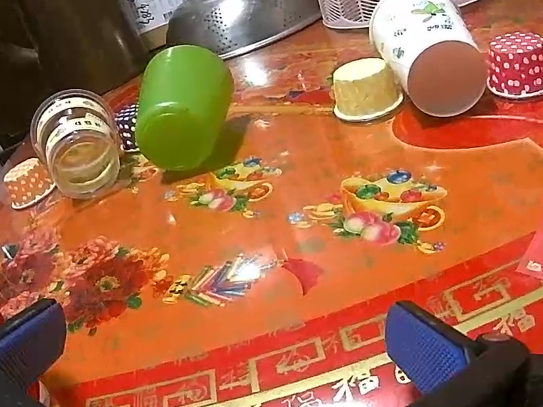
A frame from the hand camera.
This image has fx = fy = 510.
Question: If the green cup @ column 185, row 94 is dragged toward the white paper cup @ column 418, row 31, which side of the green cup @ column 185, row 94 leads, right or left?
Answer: right

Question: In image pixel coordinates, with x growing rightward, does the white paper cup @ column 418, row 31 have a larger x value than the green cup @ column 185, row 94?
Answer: yes

